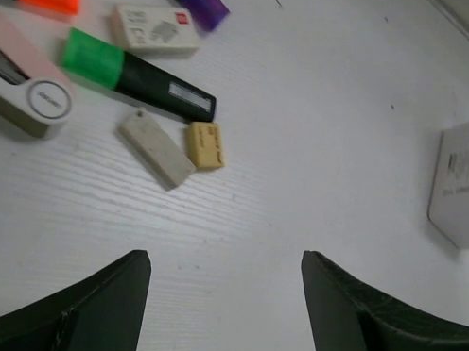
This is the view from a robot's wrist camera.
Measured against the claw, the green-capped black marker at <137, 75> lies left.
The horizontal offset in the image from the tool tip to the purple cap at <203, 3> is 0.019 metres to the left.
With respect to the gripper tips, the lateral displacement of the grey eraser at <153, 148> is 0.049 metres to the left.
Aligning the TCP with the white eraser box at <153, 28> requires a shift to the left.
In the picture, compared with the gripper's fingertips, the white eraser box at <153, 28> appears higher.
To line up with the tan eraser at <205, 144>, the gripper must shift left.
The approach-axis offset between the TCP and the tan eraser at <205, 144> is 0.122 metres.
